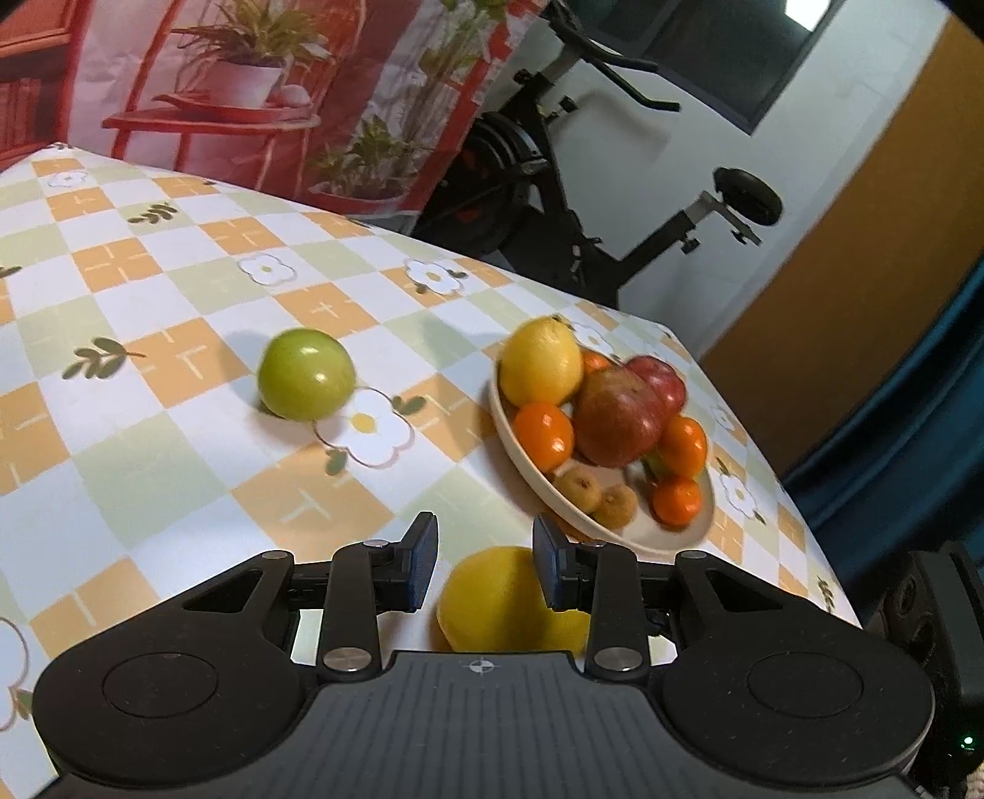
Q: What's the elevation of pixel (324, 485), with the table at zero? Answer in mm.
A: 0
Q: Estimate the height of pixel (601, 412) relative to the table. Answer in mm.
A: 46
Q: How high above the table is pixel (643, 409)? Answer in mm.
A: 60
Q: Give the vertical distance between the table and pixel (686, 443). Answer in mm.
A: 57
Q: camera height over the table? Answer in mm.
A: 175
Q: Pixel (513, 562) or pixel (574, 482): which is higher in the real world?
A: pixel (513, 562)
